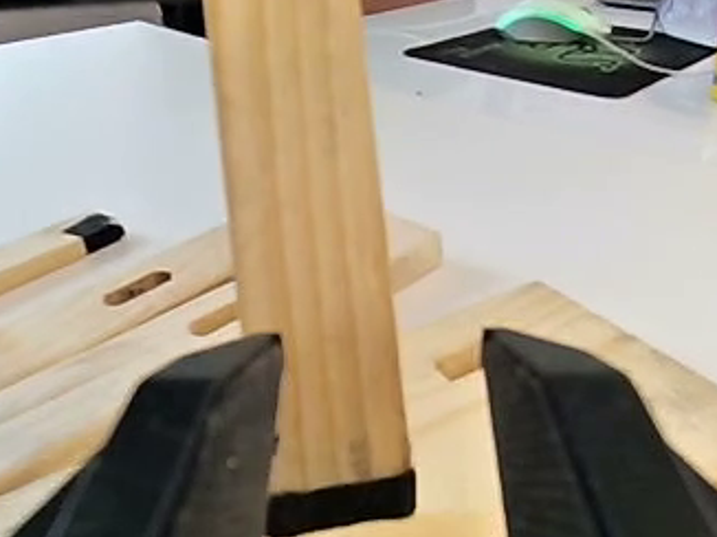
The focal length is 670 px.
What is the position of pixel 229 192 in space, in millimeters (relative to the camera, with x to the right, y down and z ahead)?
(-21, -12, 108)

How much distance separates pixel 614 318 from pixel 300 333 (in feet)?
0.70

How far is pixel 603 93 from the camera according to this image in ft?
1.93

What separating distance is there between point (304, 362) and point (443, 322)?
5.58 inches

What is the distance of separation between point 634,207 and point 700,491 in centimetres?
34.8

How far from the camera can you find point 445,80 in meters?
0.63

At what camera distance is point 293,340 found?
0.11 metres

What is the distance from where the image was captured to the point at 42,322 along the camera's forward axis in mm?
251

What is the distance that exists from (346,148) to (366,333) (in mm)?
30

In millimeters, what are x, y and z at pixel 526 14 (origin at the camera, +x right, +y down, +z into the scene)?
(184, -275, 759)

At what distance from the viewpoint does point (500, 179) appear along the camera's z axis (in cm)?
41.8

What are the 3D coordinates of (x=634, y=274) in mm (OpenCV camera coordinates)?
(130, 3, 316)

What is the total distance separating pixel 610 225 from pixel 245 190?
0.30 meters

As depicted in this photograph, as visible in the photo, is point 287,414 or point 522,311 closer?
point 287,414

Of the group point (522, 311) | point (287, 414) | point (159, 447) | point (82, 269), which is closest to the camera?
point (159, 447)

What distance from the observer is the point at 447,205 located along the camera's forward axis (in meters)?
0.39

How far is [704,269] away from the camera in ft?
1.05

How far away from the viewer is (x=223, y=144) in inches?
4.28

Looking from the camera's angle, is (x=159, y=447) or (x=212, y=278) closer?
(x=159, y=447)

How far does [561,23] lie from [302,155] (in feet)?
2.35

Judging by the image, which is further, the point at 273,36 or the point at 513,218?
the point at 513,218

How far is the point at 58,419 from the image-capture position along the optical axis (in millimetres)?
201

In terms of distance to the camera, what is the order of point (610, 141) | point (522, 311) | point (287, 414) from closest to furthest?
point (287, 414)
point (522, 311)
point (610, 141)
